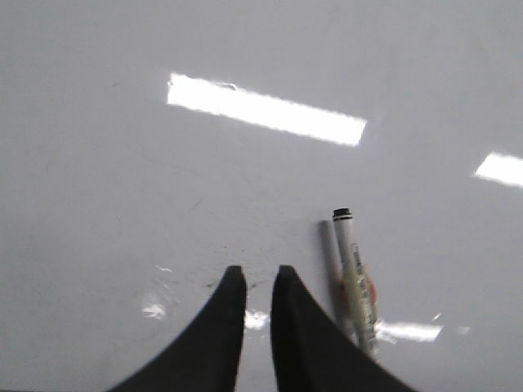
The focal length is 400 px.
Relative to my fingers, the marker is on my right.
